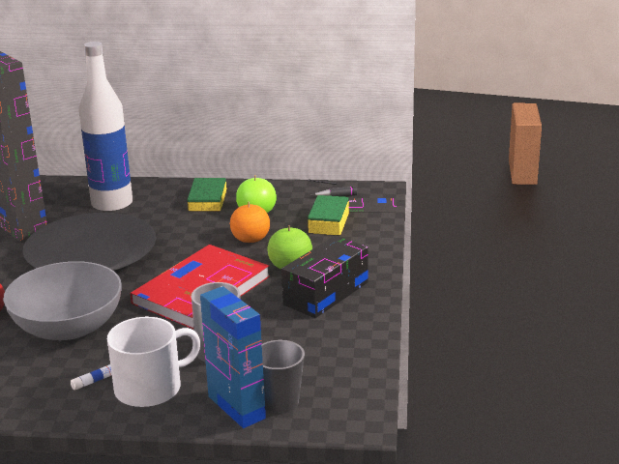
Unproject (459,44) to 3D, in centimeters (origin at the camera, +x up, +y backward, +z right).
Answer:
(75.1, -447.3, 60.4)

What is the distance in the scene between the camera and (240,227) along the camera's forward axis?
6.105ft

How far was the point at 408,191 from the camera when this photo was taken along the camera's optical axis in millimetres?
2345

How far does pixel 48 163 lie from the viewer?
7.849 ft

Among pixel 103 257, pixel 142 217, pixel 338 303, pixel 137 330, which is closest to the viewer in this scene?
pixel 137 330

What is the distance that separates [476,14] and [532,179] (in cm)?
92.9

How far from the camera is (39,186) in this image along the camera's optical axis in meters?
1.900

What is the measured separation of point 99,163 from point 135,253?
8.48 inches

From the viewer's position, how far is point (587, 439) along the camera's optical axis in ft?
8.495

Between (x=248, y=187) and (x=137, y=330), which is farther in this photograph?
(x=248, y=187)

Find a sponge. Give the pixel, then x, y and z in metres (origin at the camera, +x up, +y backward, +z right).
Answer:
(328, 215), at (0.029, -1.908, 0.032)

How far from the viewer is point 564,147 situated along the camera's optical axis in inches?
159.45

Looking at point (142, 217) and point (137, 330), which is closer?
point (137, 330)

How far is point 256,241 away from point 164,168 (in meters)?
0.558

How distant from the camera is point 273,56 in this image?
223.1cm

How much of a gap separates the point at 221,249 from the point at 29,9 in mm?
747

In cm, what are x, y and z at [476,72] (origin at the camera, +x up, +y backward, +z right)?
(64.7, -450.5, 67.5)

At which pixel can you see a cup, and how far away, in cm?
(281,375), 143.8 cm

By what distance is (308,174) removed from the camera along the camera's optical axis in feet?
7.702
